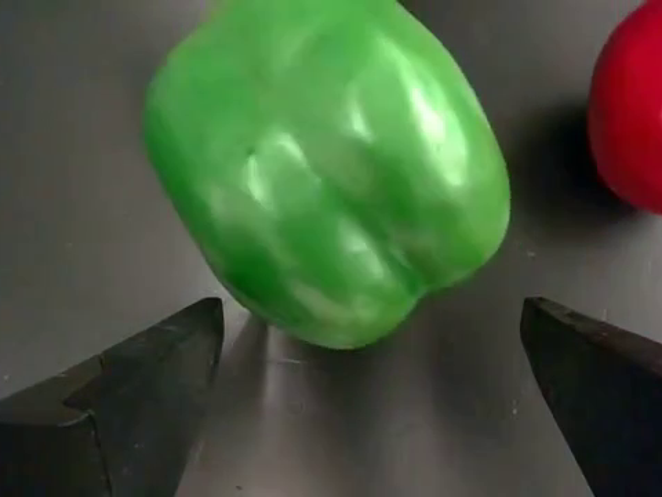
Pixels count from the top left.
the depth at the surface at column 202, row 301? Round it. 10 centimetres
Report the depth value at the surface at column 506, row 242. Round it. 15 centimetres
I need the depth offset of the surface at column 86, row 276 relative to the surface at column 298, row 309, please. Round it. 6 centimetres
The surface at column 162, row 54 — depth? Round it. 16 centimetres
